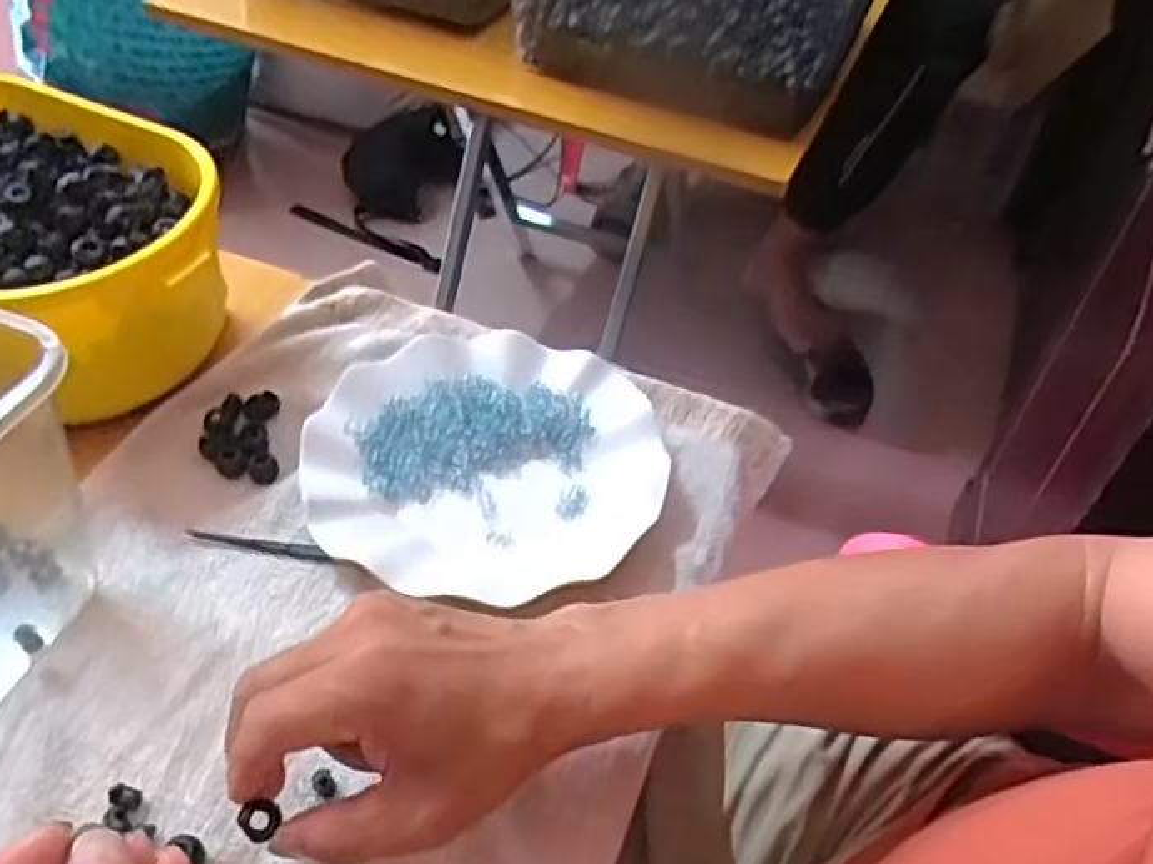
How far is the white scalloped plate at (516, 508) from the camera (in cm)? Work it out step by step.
Edge pixels: (298, 468), (670, 468)
Physical size: about 19.7 cm
Apparent size = 670 - 298 = 372 px
Focal length: about 980 px
Depth = focal length * physical size / apparent size = 980 * 19.7 / 372 = 51.9 cm
